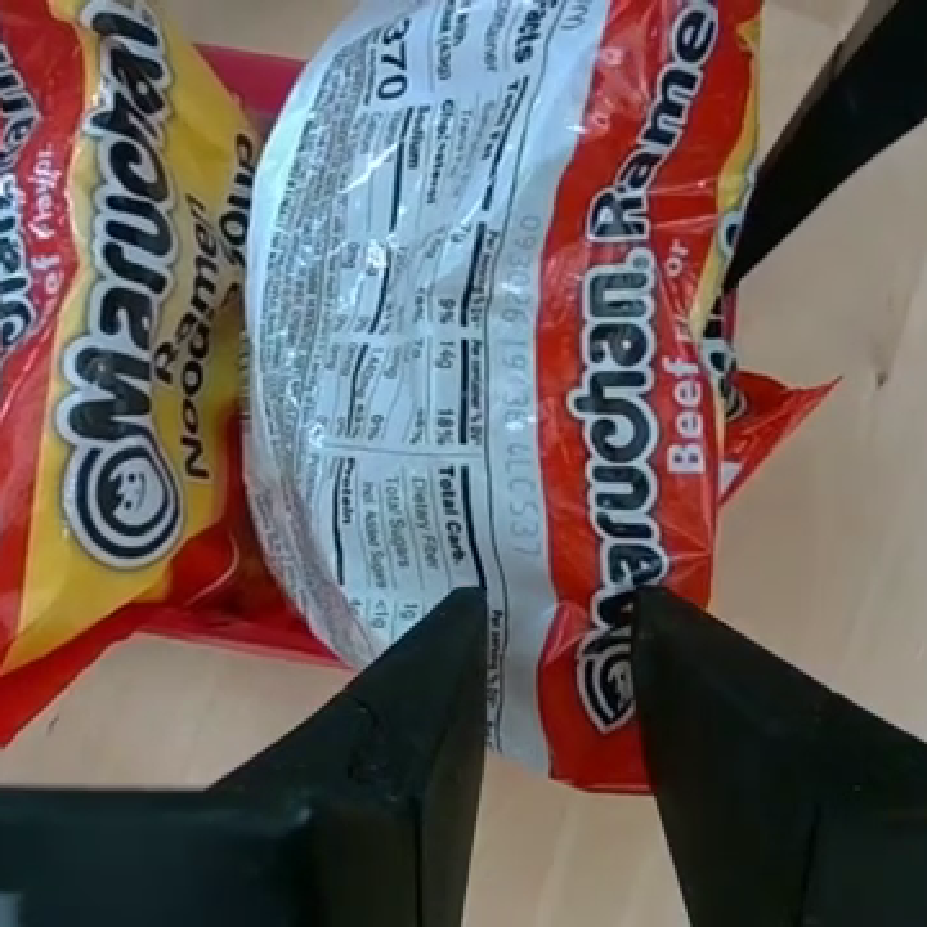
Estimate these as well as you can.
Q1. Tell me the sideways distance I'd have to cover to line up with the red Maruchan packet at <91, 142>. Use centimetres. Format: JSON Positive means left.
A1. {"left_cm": 7.2}

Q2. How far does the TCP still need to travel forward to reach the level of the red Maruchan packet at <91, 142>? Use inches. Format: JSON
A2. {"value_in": 1.8}

